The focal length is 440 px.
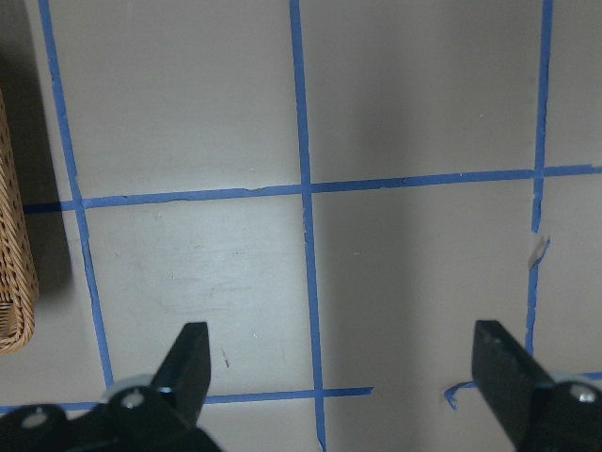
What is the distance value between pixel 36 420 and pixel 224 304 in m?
0.40

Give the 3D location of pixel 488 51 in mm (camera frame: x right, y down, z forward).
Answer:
(173, -167, 423)

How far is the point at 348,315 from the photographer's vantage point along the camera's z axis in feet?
1.59

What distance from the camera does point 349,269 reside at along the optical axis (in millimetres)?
472

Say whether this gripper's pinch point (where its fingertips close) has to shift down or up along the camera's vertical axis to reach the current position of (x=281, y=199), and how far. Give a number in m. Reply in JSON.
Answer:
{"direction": "up", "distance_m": 0.065}

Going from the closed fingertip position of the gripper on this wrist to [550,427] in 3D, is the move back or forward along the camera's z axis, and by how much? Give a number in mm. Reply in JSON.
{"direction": "back", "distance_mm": 75}

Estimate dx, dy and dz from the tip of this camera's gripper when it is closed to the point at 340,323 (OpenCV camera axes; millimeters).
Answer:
(24, 71, 327)

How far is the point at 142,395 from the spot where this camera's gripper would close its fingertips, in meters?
0.08

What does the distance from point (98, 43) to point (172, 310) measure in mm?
280

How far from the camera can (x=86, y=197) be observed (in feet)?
1.49

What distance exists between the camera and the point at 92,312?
48.4 cm

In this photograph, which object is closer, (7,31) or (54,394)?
(7,31)

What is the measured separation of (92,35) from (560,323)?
569 millimetres

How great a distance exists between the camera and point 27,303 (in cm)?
41.8

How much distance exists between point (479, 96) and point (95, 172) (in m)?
0.39

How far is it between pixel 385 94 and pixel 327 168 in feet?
0.30

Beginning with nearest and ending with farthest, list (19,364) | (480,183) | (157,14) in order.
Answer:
(157,14) < (480,183) < (19,364)

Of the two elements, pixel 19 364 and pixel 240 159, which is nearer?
pixel 240 159

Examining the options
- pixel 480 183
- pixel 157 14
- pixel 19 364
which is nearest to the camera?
pixel 157 14

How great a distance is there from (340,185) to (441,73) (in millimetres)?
146

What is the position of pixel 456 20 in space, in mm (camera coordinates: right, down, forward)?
(141, -194, 418)

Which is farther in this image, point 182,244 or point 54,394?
point 54,394

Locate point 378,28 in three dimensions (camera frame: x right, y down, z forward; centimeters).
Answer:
(6.7, -18.7, 41.9)

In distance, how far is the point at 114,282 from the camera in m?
0.48

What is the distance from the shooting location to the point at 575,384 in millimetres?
102

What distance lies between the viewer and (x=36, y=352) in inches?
19.46

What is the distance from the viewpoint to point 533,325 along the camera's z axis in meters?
0.49
